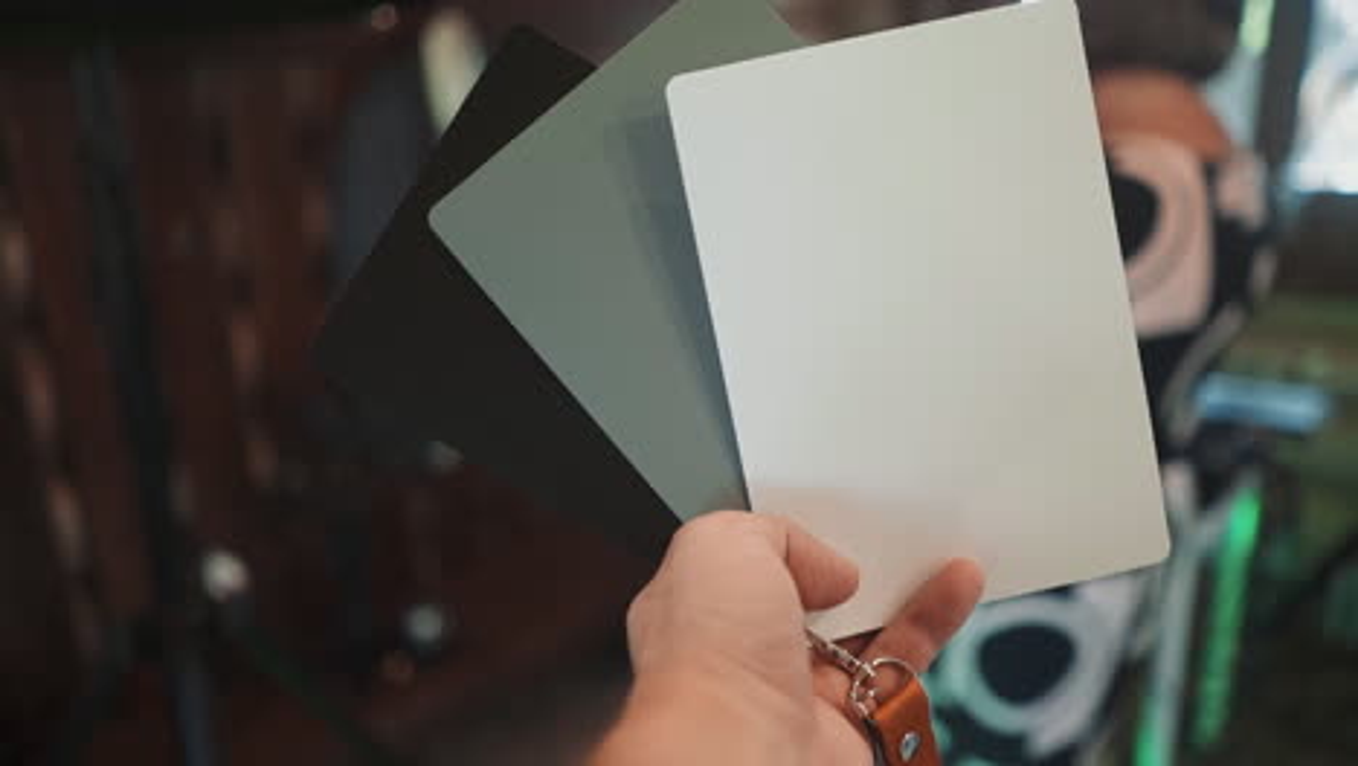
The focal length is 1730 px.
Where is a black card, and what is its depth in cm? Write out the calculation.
Position in the image: (468, 343)
Endpoints: (462, 105), (526, 494)
Apparent span = √((526 - 462)² + (494 - 105)²) = 394 px
True span ≈ 9.3 cm
Depth = focal length × true span / apparent span = 1730 × 9.3 / 394 = 40.8 cm
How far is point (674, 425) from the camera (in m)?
0.393
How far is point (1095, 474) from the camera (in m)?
0.411
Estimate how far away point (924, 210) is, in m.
0.394
